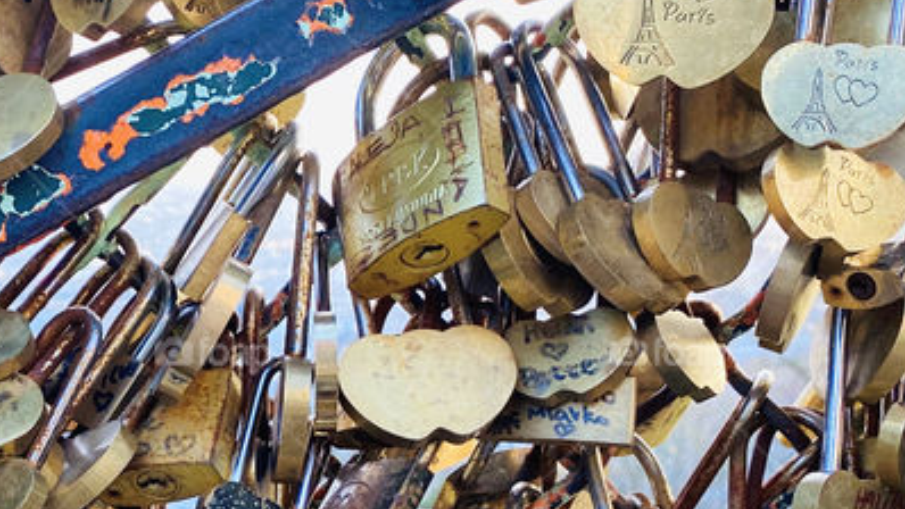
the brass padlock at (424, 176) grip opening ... 3.7 centimeters
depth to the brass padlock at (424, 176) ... 61.5 centimeters
